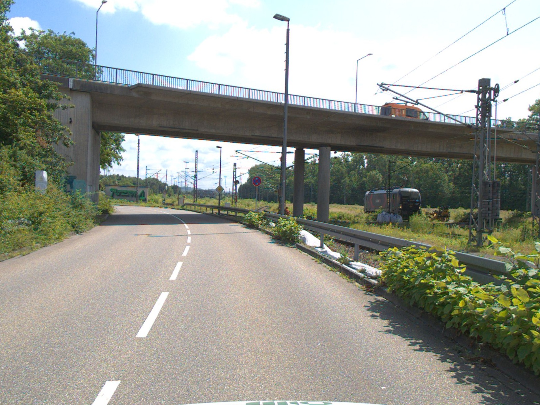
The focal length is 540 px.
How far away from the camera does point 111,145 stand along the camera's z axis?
53677 millimetres

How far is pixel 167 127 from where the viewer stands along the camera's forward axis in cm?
3773

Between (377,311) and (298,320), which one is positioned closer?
(298,320)

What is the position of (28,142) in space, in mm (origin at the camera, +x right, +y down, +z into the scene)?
(-10457, -2462, 23394)

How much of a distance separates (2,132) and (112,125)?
13759 mm

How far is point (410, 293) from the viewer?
7.94 metres

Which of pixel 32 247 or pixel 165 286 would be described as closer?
pixel 165 286

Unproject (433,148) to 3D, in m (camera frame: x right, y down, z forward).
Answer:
(15.08, -4.76, 50.38)

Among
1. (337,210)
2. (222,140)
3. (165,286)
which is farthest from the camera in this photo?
(337,210)

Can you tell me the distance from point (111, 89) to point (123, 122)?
3.92m

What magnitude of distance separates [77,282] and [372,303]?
5352 mm

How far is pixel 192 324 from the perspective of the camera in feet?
22.4

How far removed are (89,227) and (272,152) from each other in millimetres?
33916

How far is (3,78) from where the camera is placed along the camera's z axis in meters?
24.0

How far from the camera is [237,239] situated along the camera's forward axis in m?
20.2

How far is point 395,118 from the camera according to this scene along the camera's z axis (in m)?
43.1

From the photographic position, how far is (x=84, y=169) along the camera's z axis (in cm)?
3199

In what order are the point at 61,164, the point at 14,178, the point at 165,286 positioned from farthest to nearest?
the point at 61,164, the point at 14,178, the point at 165,286

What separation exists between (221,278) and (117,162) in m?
44.4

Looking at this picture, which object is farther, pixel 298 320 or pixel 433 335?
pixel 298 320

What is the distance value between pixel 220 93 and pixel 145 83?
6.25m

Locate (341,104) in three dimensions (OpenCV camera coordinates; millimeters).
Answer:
(5579, -7223, 42397)

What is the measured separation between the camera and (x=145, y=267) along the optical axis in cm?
1229
